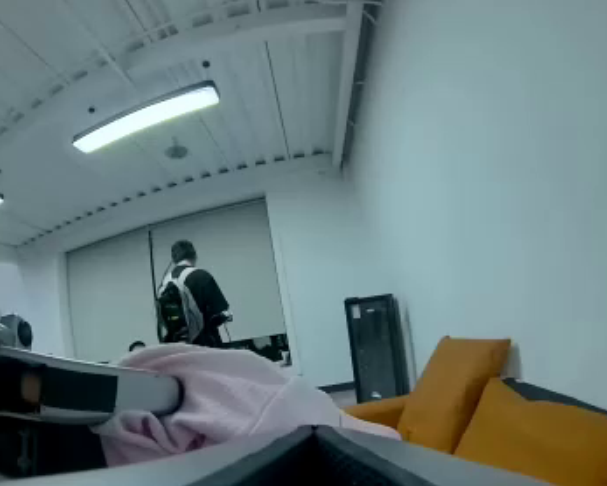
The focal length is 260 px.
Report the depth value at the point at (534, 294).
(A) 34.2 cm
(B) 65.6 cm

(B) 65.6 cm

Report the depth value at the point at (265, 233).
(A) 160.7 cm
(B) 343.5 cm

(B) 343.5 cm

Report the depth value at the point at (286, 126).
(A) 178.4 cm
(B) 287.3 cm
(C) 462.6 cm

(B) 287.3 cm

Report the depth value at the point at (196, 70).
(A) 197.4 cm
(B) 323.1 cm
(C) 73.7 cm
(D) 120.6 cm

(A) 197.4 cm

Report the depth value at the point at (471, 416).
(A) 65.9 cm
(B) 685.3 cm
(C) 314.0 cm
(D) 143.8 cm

(A) 65.9 cm

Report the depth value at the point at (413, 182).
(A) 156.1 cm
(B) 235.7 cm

(A) 156.1 cm

